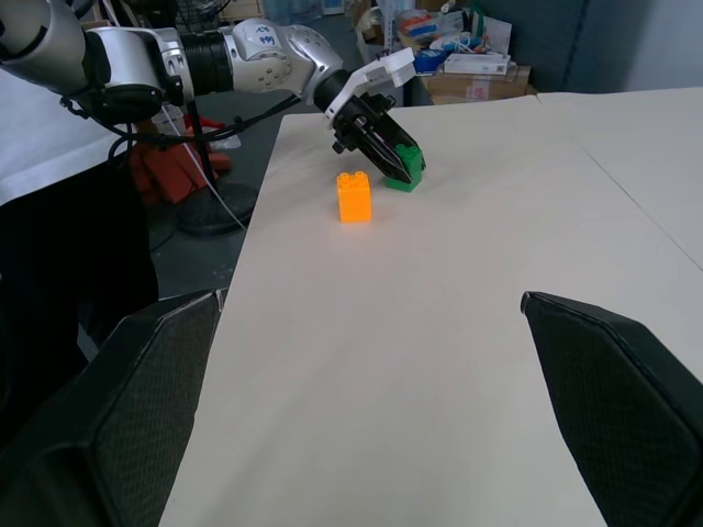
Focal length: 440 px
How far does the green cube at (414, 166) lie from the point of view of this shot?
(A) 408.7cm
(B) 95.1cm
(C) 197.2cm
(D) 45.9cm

D

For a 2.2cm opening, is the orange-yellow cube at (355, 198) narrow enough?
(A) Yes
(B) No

B

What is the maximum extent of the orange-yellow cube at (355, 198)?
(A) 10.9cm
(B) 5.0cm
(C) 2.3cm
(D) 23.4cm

B

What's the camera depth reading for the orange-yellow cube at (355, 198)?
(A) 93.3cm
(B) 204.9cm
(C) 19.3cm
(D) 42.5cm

D

